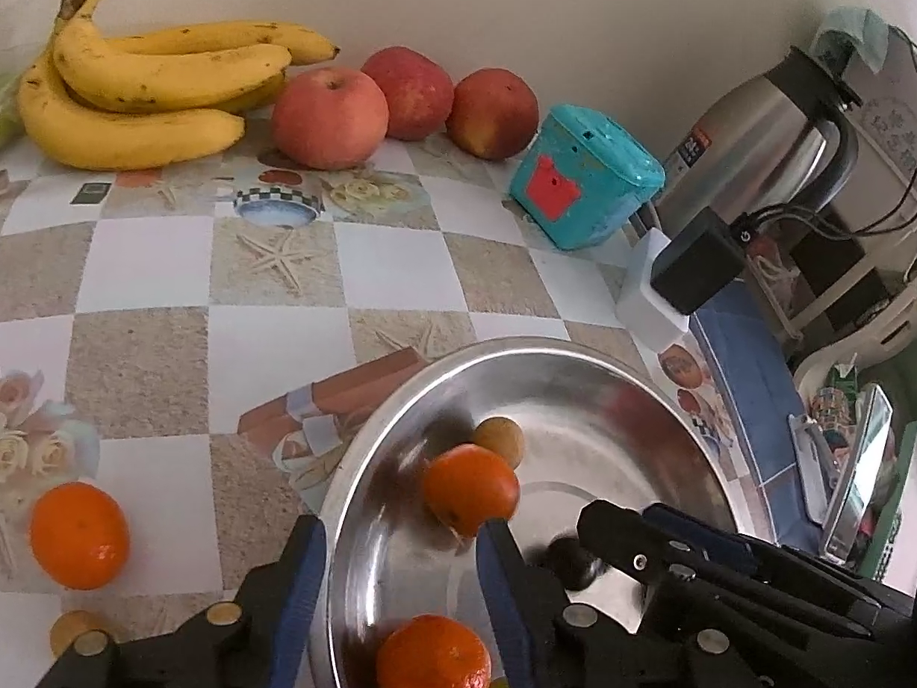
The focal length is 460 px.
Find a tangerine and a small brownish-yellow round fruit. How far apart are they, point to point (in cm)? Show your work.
Tangerine: at (431, 668), depth ≈ 12.8 cm
Small brownish-yellow round fruit: at (502, 435), depth ≈ 18.5 cm
Gap in the image plane ≈ 7.7 cm
Depth gap = 18.5 - 12.8 = 5.7 cm
Total distance = sqrt(gap in the image plane^2 + depth gap^2) = sqrt(7.7^2 + 5.7^2) = 9.6 cm
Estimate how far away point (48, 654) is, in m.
0.113
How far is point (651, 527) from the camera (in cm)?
12.9
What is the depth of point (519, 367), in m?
0.198
